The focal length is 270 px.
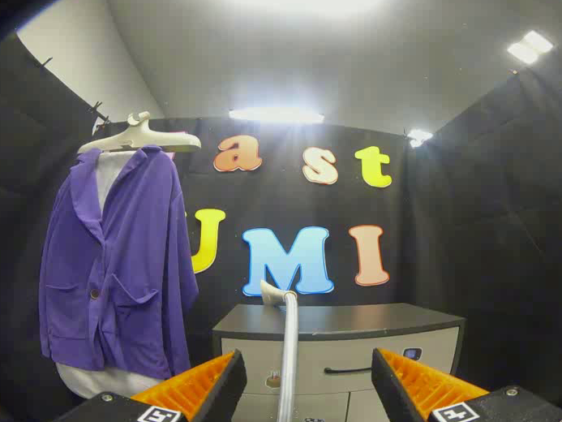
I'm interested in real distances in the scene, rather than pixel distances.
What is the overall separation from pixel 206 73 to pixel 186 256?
2.606 m

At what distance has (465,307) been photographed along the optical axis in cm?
70.7

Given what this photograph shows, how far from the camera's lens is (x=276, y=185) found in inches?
46.63

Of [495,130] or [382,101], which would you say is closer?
[495,130]

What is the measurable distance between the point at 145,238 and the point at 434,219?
1.059 metres

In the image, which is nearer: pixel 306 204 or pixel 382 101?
pixel 306 204

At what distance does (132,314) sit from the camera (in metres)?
0.436

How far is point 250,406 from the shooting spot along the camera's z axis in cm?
37.3

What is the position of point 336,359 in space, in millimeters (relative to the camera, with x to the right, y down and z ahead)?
(94, 296, 390)

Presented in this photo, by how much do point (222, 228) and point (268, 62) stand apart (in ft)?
6.796

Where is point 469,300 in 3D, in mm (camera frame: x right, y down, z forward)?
(650, 339, 699)

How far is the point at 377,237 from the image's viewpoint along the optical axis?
1.091 meters

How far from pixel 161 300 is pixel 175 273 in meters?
0.074

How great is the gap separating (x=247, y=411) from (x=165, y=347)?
8.88 inches

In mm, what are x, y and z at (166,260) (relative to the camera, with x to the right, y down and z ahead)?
(-243, 111, 515)

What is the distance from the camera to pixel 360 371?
372 mm

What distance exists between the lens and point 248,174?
1206 millimetres

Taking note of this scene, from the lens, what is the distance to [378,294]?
987 millimetres

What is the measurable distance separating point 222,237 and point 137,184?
55.4 centimetres

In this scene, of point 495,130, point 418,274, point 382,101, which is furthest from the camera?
point 382,101

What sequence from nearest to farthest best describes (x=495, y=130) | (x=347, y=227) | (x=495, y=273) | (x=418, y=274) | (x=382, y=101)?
(x=495, y=273) → (x=495, y=130) → (x=418, y=274) → (x=347, y=227) → (x=382, y=101)

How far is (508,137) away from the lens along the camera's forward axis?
2.073 ft

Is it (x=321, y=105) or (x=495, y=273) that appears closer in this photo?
(x=495, y=273)
